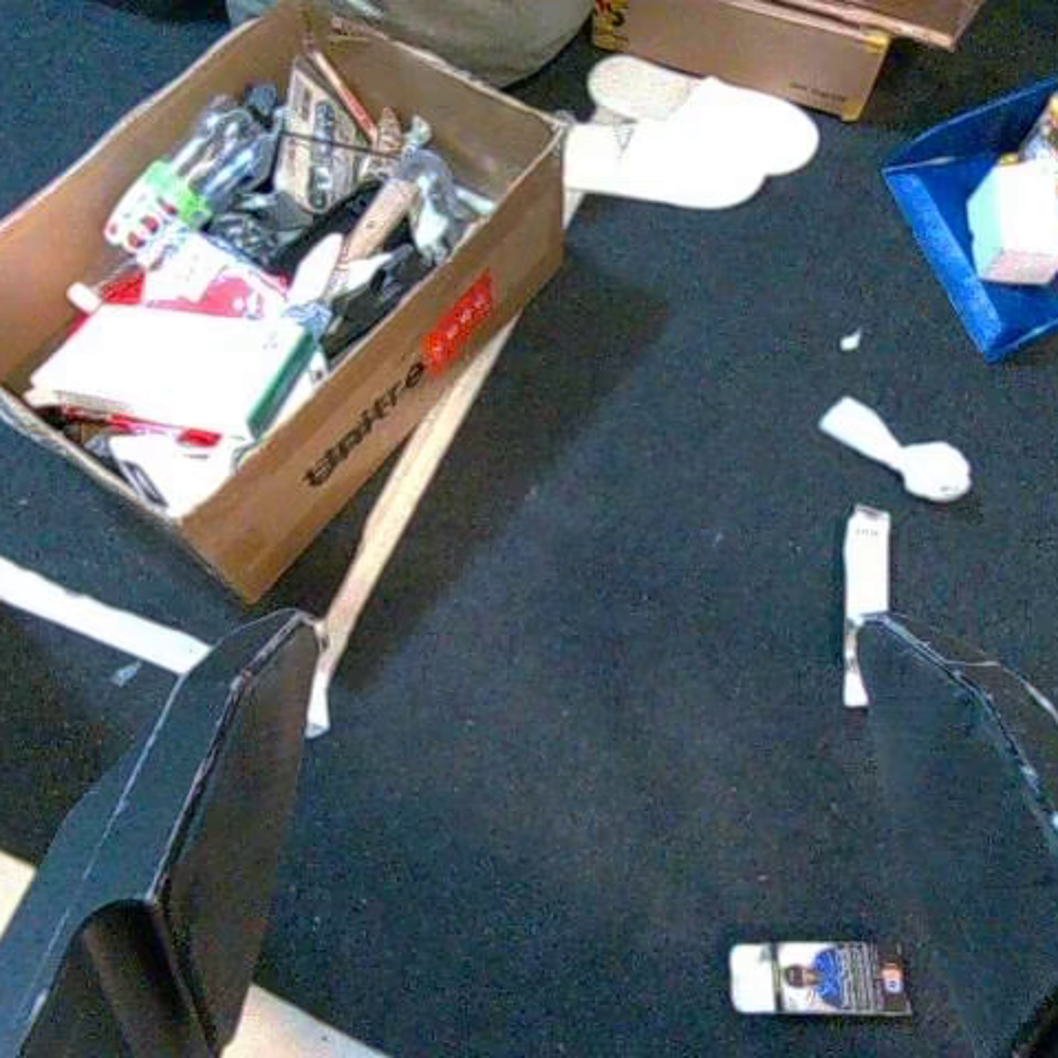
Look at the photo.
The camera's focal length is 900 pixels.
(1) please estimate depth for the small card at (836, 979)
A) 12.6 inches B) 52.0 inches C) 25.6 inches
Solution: C
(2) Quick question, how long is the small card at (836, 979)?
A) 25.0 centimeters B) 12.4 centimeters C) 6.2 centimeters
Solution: B
